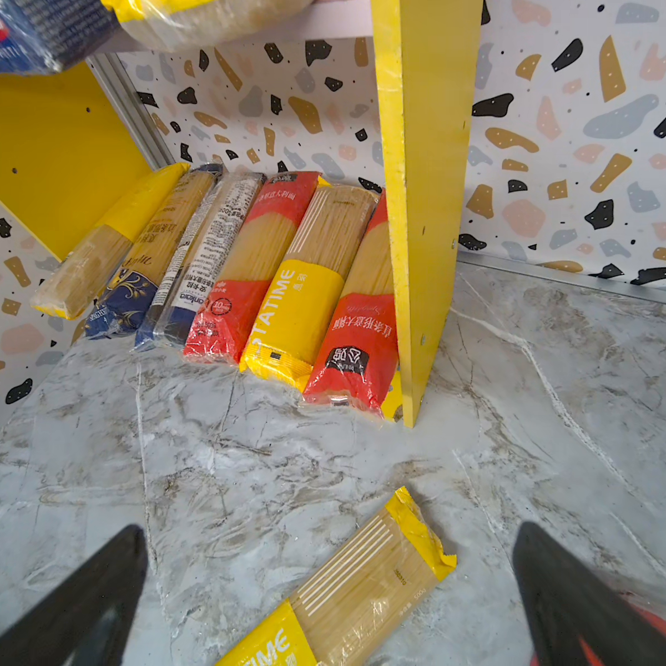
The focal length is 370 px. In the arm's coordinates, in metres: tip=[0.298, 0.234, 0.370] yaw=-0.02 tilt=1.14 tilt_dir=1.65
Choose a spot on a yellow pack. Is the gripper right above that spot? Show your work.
Yellow pack: pixel (360, 594)
Spot straight below the gripper: (399, 612)
Gap right in the picture: about -0.036 m
Gap up in the picture: about 0.013 m
Picture right, in the arm's axes = (cos(yaw), sin(yaw)) = (cos(-0.02), sin(-0.02)) = (1.000, -0.020)
Picture up, in the arm's axes = (-sin(yaw), cos(yaw)) = (0.020, 1.000)
Move = gap right * picture right + gap up * picture up = -0.036 * (1.000, -0.020) + 0.013 * (0.020, 1.000) = (-0.036, 0.014) m
New position = tip + move = (0.298, 0.234) + (-0.036, 0.014) = (0.262, 0.248) m
Length of the move = sqrt((-0.036)^2 + 0.014^2) = 0.039 m
Lined up (within 0.02 m)? 0.039 >= 0.02, so no
